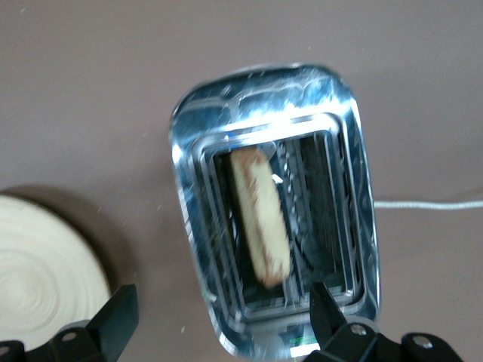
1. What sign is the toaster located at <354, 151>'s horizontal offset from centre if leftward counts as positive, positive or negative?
Negative.
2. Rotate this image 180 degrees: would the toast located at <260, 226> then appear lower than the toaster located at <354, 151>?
No.
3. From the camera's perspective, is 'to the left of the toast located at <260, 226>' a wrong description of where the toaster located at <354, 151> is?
Yes.
